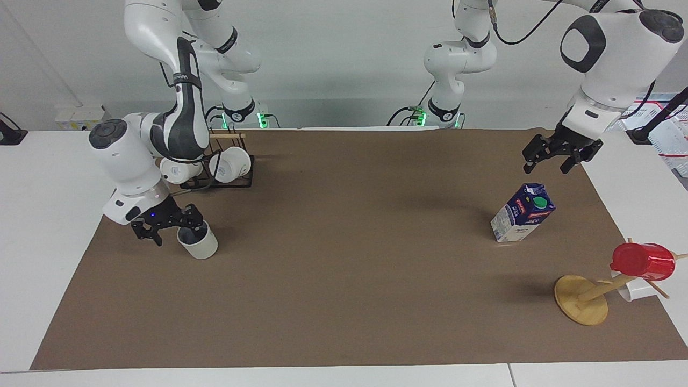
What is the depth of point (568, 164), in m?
0.750
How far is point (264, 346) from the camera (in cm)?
80.4
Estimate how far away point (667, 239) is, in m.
1.010
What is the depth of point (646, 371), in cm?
79.1
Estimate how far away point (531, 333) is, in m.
0.829
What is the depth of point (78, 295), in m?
0.861
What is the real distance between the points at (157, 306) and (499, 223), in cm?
96.5
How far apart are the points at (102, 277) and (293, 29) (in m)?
1.273
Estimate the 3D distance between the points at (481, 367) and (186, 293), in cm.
76.4
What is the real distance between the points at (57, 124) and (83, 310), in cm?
156.9
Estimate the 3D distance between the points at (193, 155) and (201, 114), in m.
0.091
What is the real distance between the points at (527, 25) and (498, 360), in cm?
153.2
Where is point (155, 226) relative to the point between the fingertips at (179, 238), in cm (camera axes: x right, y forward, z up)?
-1.7, -8.0, 4.0
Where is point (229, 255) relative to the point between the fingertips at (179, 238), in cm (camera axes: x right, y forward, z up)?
10.1, 8.6, -5.9
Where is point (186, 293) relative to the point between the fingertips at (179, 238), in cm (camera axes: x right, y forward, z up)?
1.0, 2.1, -14.7
